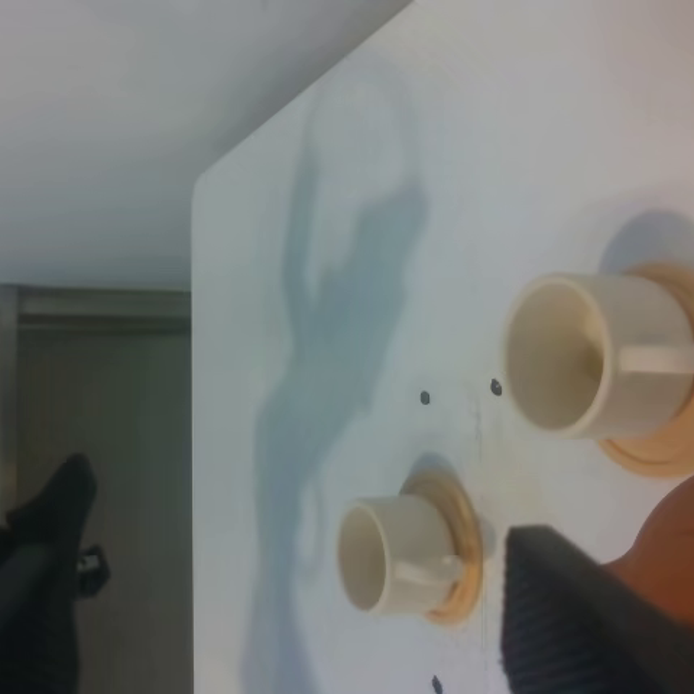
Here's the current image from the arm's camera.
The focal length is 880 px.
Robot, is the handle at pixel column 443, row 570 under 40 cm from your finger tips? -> Yes.
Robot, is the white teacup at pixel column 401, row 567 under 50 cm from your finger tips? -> Yes.
